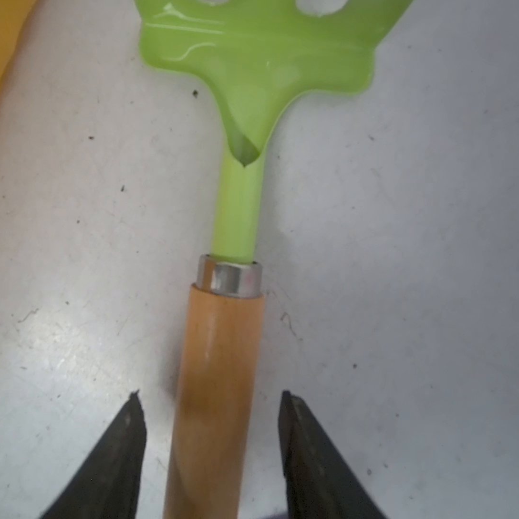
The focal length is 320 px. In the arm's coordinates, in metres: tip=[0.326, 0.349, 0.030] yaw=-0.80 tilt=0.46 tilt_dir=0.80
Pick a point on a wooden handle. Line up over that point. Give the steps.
Wooden handle: at (224, 321)
Going straight down, the gripper lands at: (216, 415)
Offset right in the picture ≈ 0.002 m
Offset up in the picture ≈ 0.028 m
Picture right, in the arm's axes = (cos(yaw), sin(yaw)) = (cos(-0.80), sin(-0.80)) = (0.697, -0.717)
Picture up, in the arm's axes = (-sin(yaw), cos(yaw)) = (0.717, 0.697)
Move = offset right * picture right + offset up * picture up = 0.002 * (0.697, -0.717) + 0.028 * (0.717, 0.697) = (0.021, 0.018) m
New position = tip + move = (0.326, 0.349) + (0.021, 0.018) = (0.347, 0.367) m
Length of the move = sqrt(0.021^2 + 0.018^2) = 0.028 m
Lined up before the move (within 0.02 m)? 0.028 >= 0.02, so no
